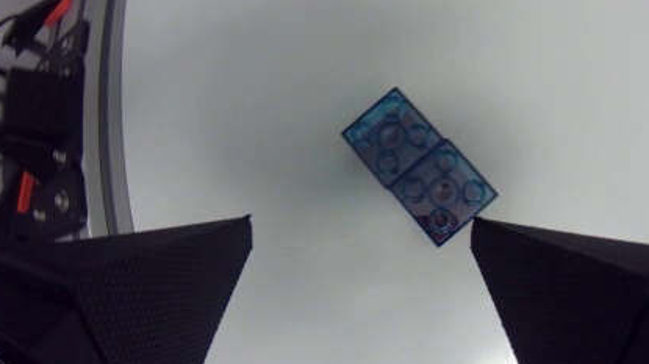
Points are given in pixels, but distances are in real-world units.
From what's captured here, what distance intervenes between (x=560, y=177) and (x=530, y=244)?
9.4 cm

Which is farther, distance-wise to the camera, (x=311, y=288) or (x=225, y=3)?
(x=225, y=3)

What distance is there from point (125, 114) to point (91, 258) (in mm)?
220

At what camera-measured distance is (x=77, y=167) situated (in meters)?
0.188

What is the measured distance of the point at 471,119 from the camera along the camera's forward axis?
0.159m

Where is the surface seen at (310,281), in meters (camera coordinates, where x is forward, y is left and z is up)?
(0.177, 0.008, -0.051)

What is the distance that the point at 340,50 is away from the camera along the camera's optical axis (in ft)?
0.603

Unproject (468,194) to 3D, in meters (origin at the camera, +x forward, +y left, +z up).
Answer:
(0.129, -0.055, -0.006)

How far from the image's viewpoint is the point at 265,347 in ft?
0.596

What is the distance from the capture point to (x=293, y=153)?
7.33 inches

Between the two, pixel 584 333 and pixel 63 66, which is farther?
pixel 63 66

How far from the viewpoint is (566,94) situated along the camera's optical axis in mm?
144

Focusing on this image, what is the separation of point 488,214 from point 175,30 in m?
0.235

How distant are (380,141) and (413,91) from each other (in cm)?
4.5

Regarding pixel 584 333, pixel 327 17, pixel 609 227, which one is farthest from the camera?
pixel 327 17

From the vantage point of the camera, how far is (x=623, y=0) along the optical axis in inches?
5.20

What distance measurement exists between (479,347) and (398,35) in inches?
6.54

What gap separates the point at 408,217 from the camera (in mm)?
165

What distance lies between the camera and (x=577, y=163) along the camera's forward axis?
0.459 ft

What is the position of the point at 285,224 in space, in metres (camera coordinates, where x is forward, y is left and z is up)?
(0.184, 0.020, -0.022)

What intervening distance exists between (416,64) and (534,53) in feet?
0.207

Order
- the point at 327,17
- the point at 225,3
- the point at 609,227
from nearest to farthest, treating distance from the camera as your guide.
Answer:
the point at 609,227 < the point at 327,17 < the point at 225,3

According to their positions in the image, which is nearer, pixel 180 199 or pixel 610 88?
pixel 610 88
